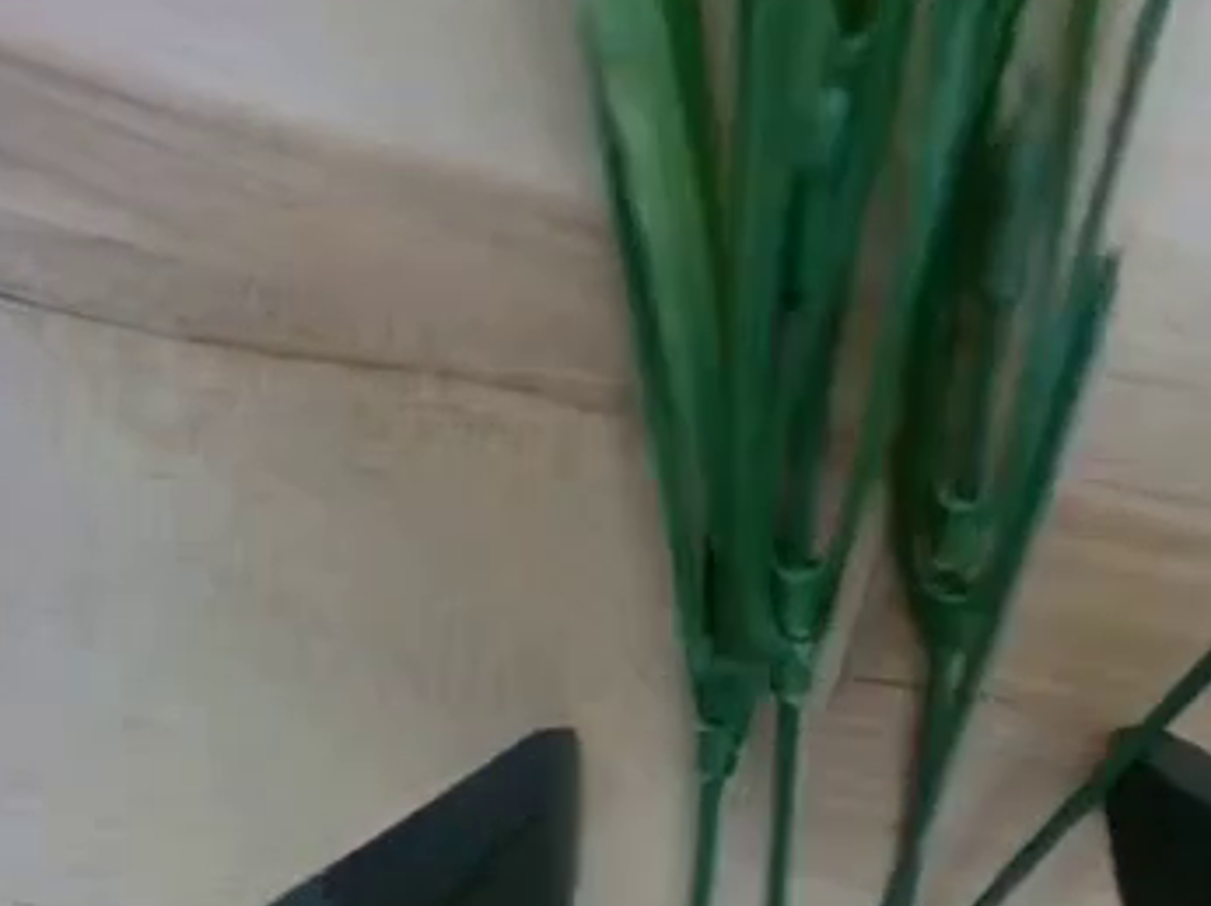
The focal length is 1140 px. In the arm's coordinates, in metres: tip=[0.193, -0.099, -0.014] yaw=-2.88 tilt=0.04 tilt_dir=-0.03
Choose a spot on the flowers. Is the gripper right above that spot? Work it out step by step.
Flowers: at (806, 501)
Where the gripper would land: (871, 768)
Error right in the image ≈ -0.006 m
Error up in the image ≈ 0.028 m
Image right, in the arm's axes = (cos(yaw), sin(yaw)) = (cos(-2.88), sin(-2.88)) = (-0.966, -0.259)
Image up, in the arm's axes = (-sin(yaw), cos(yaw)) = (0.259, -0.966)
Move = error right * image right + error up * image up = -0.006 * (-0.966, -0.259) + 0.028 * (0.259, -0.966) = (0.013, -0.025) m
Goal = tip + move = (0.193, -0.099) + (0.013, -0.025) = (0.206, -0.124) m
Distance to move = sqrt(0.013^2 + (-0.025)^2) = 0.028 m
Lined up (within 0.02 m)? 0.028 >= 0.02, so no
